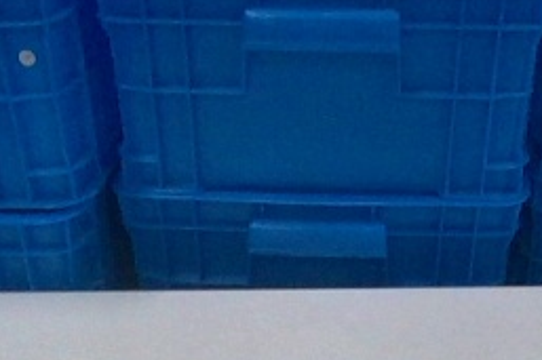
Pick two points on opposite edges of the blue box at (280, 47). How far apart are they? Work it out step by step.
True size: about 28.6 cm
Opposite edges: (112, 47), (536, 47)
Size in the image = 536 - 112 = 424 px
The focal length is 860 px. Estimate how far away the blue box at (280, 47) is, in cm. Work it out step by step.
Distance = focal length * true size / size in the image = 860 * 28.6 / 424 = 58.0 cm
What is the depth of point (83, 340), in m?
0.56
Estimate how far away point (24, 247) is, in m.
0.60
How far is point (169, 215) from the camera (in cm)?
63.9
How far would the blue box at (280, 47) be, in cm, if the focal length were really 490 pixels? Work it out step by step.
Distance = focal length * true size / size in the image = 490 * 28.6 / 424 = 33.1 cm
